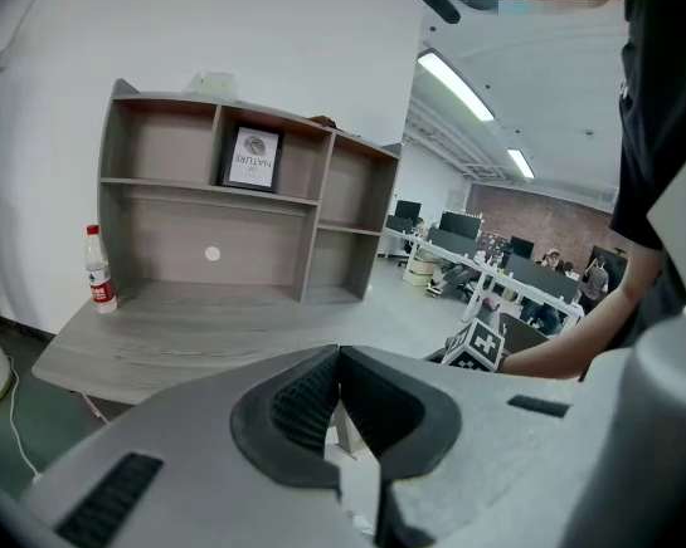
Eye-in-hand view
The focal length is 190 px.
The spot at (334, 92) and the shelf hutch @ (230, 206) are 52.1 cm apart.
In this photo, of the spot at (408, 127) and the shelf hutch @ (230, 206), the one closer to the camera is the shelf hutch @ (230, 206).
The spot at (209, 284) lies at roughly 58.1 cm from the camera.
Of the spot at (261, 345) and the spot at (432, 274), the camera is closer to the spot at (261, 345).
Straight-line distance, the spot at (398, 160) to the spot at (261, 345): 69.3 cm.
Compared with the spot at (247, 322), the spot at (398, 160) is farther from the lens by 8.5 cm.
